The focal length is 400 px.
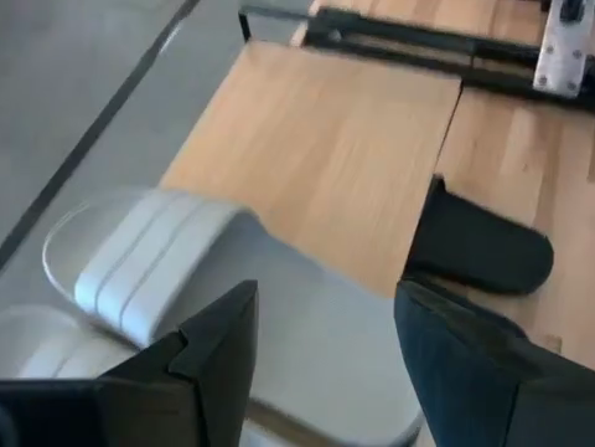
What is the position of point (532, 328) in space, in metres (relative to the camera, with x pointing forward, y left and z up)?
(0.382, -0.224, -0.100)

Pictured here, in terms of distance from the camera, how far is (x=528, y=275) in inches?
14.77

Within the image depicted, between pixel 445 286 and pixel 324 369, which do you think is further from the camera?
pixel 445 286

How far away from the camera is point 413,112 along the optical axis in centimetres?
32.7

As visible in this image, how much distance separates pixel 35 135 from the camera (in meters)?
1.703

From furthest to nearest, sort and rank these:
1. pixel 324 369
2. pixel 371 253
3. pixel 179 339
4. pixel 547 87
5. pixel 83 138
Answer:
pixel 83 138
pixel 547 87
pixel 371 253
pixel 324 369
pixel 179 339

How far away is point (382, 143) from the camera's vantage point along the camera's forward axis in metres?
0.319

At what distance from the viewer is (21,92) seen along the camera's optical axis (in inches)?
72.21

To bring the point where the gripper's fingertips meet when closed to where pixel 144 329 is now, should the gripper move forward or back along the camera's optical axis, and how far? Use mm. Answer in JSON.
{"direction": "forward", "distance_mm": 98}

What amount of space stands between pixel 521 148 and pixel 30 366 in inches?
20.04

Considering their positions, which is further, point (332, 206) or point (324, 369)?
point (332, 206)

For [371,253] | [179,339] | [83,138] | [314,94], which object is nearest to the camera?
[179,339]

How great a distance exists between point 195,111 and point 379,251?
157.0 centimetres

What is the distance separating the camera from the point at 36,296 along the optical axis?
1364 mm

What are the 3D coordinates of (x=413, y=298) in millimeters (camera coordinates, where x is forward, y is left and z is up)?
(92, -26, -17)

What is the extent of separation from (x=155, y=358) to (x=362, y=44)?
57.5 centimetres

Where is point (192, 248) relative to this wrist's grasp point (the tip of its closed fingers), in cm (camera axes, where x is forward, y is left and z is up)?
(11.7, 6.8, 0.6)

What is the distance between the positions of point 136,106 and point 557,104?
164.6 cm

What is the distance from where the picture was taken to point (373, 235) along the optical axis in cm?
28.8

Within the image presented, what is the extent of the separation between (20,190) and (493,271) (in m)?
1.773

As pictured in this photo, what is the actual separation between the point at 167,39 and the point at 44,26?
2.332 feet

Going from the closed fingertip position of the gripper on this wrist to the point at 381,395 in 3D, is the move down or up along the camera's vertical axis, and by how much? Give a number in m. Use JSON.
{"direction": "down", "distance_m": 0.071}

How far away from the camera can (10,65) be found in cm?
192.7

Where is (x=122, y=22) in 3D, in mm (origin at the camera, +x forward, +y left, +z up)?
(2003, 885, 1010)

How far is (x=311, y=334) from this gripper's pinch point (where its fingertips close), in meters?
0.132

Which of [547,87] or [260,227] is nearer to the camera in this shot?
[260,227]

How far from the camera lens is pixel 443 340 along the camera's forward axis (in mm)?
78
